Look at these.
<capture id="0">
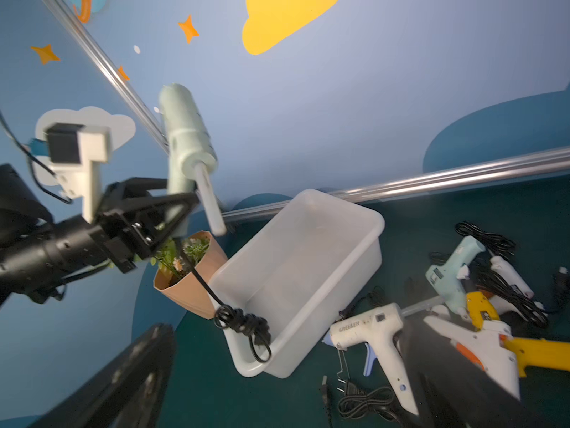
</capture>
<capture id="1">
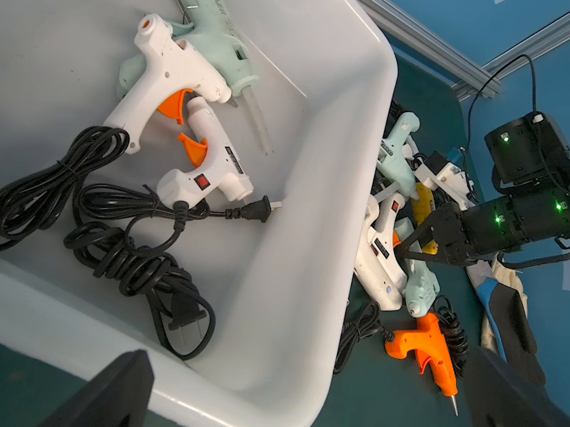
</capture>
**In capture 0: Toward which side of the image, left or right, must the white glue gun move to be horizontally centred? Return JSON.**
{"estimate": "left"}

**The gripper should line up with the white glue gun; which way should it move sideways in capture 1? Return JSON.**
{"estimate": "left"}

